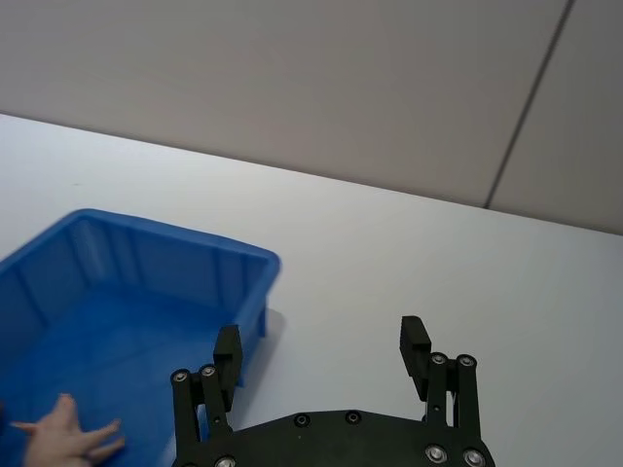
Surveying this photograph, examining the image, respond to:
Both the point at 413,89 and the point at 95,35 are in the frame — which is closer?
the point at 413,89

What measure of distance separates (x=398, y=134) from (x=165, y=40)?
1.065 feet

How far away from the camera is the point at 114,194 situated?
46.0 cm

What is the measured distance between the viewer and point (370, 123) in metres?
0.485

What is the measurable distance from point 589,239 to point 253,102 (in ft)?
1.493

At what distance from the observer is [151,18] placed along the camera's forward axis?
483 millimetres

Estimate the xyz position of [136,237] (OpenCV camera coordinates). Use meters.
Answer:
(-0.139, 0.003, 0.306)

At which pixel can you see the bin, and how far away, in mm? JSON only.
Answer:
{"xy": [146, 254], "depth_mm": 314}

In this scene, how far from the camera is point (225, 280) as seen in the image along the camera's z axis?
0.307 meters

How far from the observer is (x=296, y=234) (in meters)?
0.427

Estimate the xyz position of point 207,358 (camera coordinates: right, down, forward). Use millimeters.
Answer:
(-77, 95, 290)

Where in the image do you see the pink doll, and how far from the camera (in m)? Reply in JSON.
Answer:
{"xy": [67, 435], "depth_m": 0.216}

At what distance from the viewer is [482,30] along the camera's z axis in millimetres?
396

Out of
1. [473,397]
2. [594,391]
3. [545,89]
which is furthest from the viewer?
[545,89]

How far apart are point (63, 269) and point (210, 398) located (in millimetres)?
232

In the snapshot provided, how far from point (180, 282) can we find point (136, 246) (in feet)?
0.151

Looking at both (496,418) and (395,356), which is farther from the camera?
(395,356)

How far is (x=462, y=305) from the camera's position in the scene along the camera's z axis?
359mm

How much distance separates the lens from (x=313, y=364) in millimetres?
298
